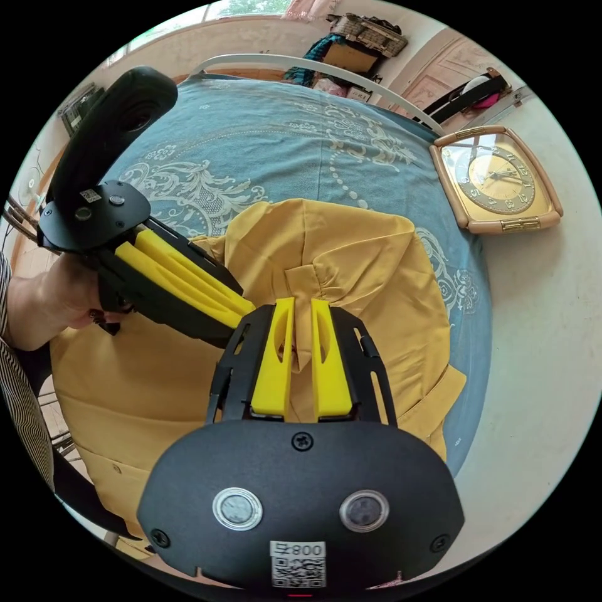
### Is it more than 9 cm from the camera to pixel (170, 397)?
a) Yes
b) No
a

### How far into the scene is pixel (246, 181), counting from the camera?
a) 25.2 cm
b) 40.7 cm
a

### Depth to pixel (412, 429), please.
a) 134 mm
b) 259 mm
b

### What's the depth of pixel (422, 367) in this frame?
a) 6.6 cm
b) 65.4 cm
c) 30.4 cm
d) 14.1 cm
c

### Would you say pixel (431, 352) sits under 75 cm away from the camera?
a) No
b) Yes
b

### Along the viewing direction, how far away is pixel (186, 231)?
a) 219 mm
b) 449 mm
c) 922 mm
a

